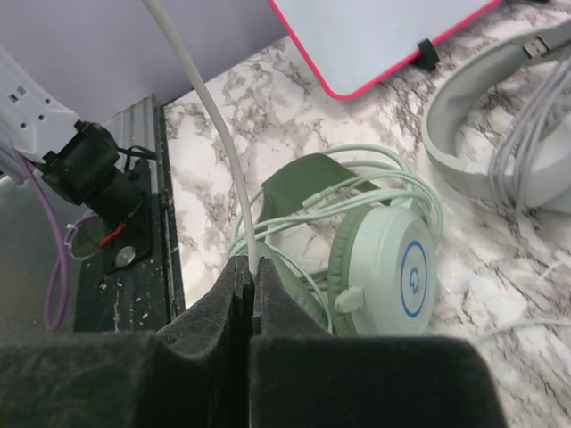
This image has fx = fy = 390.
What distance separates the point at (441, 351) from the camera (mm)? approx. 33 millimeters
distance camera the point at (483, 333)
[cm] approx. 28.2 centimeters
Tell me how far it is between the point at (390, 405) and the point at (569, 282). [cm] approx. 31.8 centimeters
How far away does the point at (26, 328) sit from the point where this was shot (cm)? approx. 47.7 centimeters
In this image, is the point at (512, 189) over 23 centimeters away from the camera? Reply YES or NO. YES
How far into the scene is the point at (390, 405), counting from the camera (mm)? approx. 30 millimeters
